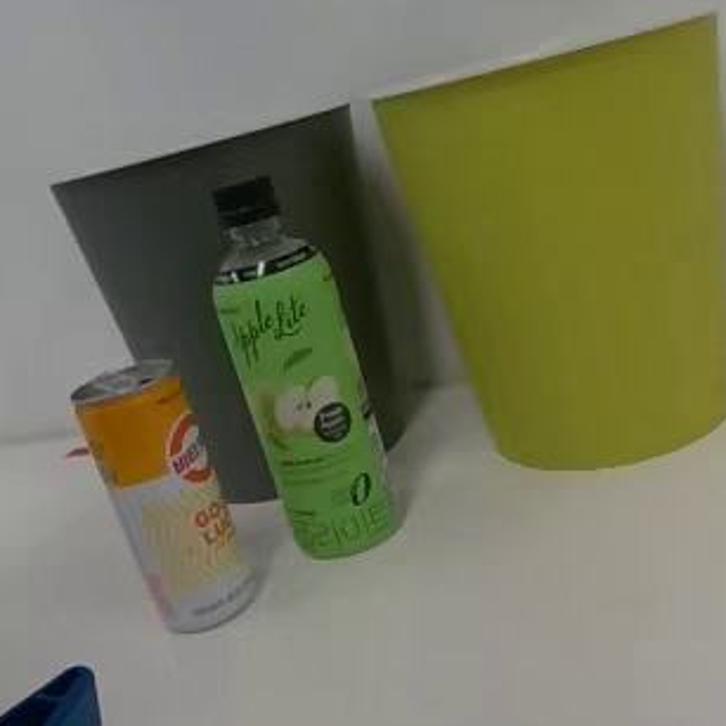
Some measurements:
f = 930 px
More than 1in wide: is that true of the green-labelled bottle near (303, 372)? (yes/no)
yes

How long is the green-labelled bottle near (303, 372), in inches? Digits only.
7.3

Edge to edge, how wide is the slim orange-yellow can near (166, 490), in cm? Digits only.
5.0

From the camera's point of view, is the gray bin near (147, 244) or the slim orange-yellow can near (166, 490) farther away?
gray bin

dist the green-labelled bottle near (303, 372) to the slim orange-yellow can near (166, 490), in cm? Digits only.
8.9

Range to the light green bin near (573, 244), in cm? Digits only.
47.9

